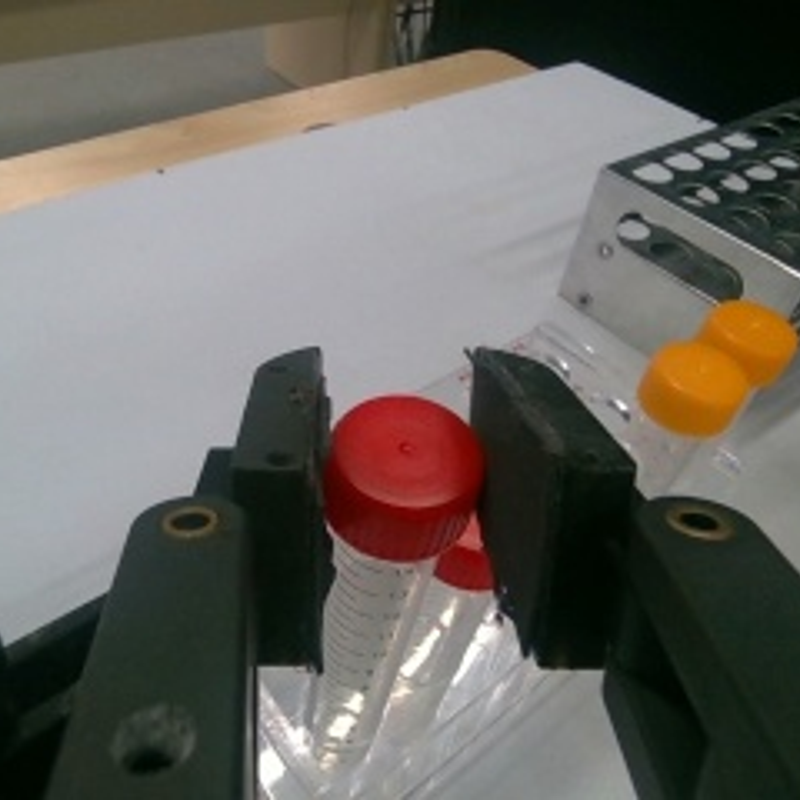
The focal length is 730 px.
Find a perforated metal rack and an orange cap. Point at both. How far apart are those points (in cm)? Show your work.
Perforated metal rack: at (781, 211), depth ~ 31.4 cm
Orange cap: at (695, 388), depth ~ 15.5 cm
Offset across the image ~ 14.5 cm
Depth offset = 31.4 - 15.5 = 15.9 cm
Straight-line distance = sqrt(offset across the image**2 + depth offset**2) = sqrt(14.5**2 + 15.9**2) = 21.5 cm
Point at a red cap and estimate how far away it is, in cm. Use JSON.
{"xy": [405, 468], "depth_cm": 9.6}
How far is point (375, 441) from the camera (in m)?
0.099
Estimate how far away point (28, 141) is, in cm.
191.4
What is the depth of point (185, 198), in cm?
42.8
